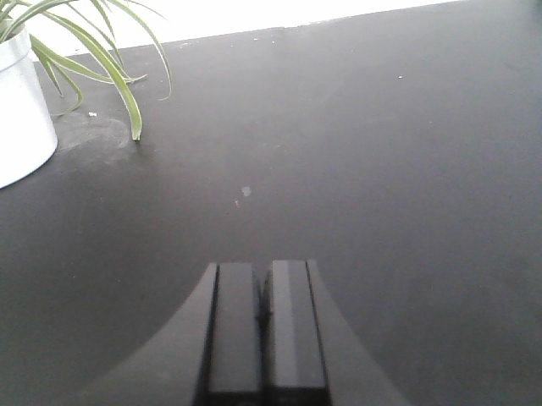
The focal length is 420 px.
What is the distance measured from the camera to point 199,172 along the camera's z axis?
1.335ft

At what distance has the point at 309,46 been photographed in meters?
0.658

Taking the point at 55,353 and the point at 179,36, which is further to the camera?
the point at 179,36

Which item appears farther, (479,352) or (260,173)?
(260,173)

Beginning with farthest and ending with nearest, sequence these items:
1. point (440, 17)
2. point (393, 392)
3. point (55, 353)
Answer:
point (440, 17)
point (55, 353)
point (393, 392)

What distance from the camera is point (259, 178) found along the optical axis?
15.17 inches

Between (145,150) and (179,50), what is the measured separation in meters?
0.323

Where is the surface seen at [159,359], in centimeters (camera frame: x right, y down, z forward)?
(-1.9, 3.2, 7.7)

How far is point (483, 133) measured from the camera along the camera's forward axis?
39.4cm

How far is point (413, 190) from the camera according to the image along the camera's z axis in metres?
0.341

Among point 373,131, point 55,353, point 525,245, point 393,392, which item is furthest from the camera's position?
point 373,131

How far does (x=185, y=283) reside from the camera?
0.294m

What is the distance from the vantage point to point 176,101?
55.2 cm

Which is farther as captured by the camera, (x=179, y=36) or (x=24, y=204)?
(x=179, y=36)

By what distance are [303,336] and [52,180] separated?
40.7 centimetres

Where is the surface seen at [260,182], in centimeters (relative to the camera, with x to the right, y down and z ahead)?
(-0.1, -0.2, 38.1)

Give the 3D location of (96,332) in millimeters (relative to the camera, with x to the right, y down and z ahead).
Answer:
(-105, 95, 268)

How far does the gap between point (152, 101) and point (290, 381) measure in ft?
1.740

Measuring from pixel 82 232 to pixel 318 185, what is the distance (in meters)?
0.205

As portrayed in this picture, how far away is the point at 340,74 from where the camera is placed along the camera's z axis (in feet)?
1.815

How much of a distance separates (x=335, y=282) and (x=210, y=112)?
30.6 cm

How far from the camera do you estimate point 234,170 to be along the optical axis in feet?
1.322

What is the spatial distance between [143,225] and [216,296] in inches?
10.47
